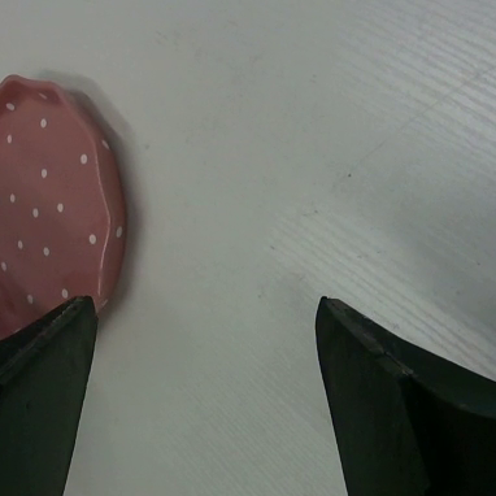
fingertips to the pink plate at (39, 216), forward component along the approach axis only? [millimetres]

166 millimetres

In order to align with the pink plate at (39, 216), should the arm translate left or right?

left

